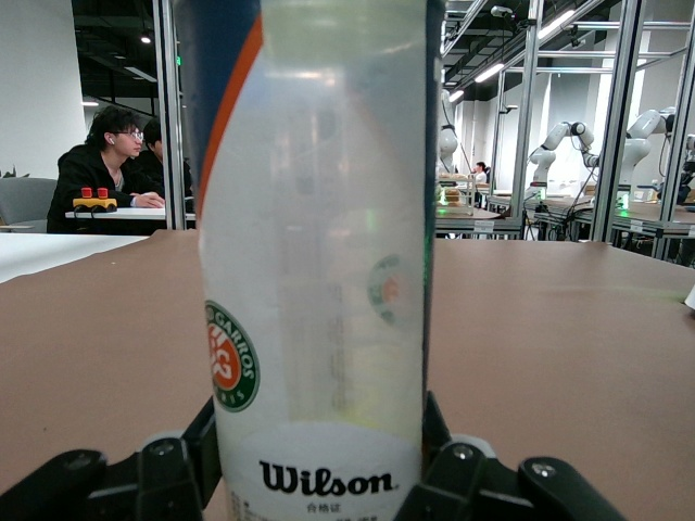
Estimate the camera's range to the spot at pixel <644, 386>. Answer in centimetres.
Approximately 34.4 cm.
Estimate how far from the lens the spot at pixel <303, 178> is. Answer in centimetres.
Close to 9.5 cm.
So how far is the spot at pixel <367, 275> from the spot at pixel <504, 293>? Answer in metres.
Straight line: 0.561 m.
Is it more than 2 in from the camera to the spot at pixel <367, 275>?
yes
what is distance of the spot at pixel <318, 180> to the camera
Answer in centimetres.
Somewhere near 9.5 cm.
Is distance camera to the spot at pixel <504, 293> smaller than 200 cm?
yes
